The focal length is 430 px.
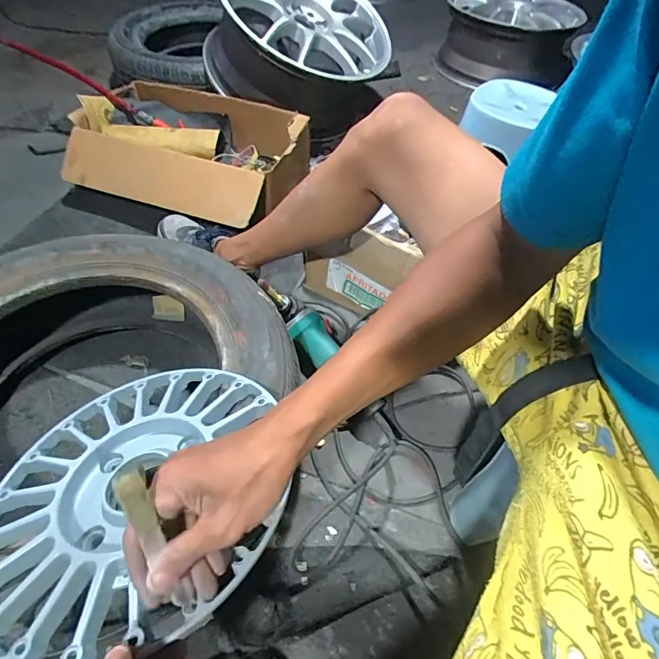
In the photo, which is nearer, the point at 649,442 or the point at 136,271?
the point at 649,442

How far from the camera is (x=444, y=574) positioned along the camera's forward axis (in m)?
0.566

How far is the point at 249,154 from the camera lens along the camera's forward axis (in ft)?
3.652

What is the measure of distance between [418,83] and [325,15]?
0.477 meters

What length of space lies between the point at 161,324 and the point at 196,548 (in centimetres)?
55.4

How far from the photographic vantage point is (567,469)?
0.966 feet

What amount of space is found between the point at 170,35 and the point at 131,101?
626mm

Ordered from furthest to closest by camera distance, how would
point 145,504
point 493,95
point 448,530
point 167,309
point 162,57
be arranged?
point 162,57 > point 493,95 > point 167,309 > point 448,530 > point 145,504

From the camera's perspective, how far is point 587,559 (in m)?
0.237

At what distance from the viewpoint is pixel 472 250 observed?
1.087 ft

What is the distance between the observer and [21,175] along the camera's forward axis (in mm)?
1023

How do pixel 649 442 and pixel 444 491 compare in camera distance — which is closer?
pixel 649 442

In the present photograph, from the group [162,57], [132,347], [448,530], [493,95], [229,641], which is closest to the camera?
[229,641]

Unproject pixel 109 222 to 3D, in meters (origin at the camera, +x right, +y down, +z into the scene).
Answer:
(-0.501, -0.243, 0.970)

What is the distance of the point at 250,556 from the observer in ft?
1.153

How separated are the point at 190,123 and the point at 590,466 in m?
1.170

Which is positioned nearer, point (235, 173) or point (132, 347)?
point (132, 347)

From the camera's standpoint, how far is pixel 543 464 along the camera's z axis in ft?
1.060

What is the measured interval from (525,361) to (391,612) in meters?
0.374

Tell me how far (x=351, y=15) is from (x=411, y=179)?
96.5 centimetres

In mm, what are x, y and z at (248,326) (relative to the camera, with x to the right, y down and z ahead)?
(-112, -4, 588)

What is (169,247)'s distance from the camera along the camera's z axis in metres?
0.670

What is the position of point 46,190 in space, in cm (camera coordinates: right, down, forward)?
(-68.4, -33.6, 102.7)
